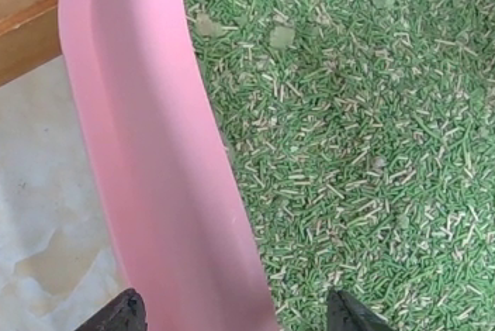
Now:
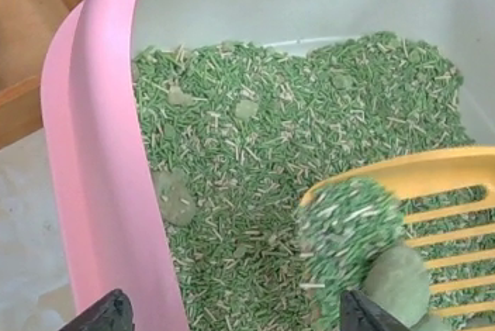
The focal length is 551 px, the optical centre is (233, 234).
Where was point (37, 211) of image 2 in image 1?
[9, 171]
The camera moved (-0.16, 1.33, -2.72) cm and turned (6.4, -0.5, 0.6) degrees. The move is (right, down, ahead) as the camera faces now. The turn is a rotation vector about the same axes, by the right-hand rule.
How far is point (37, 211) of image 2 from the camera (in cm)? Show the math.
Match in image 1: (9, 171)
Lens distortion: small
Without the rotation = (9, 171) rotated by (-6.4, 0.5, -0.6) degrees = (16, 235)
Shift in y = 235 - 211 = 24 px
Pixels from centre = 235 - 234 = 1 px
Depth = (focal length · move down - pixels from centre · move ahead) / shift = (551 · 1.33 - 1 · (-2.72)) / 24 = (732.83 - (-2.72)) / 24 = 735.55 / 24 = 30.6 cm
